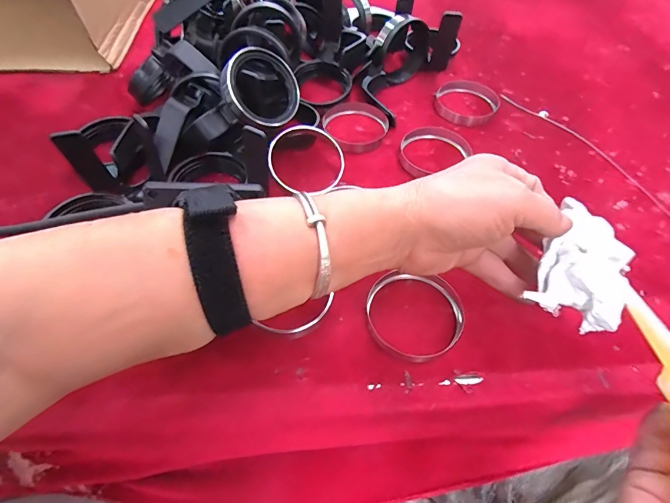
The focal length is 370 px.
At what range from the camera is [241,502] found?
29.8 cm

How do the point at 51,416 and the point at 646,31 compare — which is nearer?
the point at 51,416

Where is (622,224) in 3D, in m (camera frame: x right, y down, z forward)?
(0.266, -0.025, 0.347)

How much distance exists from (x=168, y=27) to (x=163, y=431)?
396 mm

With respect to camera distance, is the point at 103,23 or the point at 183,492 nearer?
the point at 183,492

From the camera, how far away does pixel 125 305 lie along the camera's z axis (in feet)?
0.520

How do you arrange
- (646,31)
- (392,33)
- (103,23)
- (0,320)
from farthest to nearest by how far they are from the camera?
(646,31)
(103,23)
(392,33)
(0,320)

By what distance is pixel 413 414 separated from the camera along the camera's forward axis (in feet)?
0.813

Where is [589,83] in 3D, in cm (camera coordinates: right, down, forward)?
(32.5, -21.5, 47.9)

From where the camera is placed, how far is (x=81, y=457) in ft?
0.906

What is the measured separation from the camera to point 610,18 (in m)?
0.592

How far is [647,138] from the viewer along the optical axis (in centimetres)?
41.8

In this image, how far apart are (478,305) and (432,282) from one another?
0.039 meters

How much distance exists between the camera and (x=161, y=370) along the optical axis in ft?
0.852

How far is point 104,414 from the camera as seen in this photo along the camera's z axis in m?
0.242

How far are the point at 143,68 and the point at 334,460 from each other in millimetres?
416

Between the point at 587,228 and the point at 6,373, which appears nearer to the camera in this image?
the point at 6,373

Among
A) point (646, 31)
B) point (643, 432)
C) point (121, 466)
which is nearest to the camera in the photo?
point (643, 432)

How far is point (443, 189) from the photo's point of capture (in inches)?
7.54

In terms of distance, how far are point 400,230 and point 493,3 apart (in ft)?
2.041

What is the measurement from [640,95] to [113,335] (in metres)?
0.613

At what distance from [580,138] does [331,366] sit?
1.241ft

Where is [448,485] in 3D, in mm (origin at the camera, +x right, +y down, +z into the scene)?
(107, 220, 351)
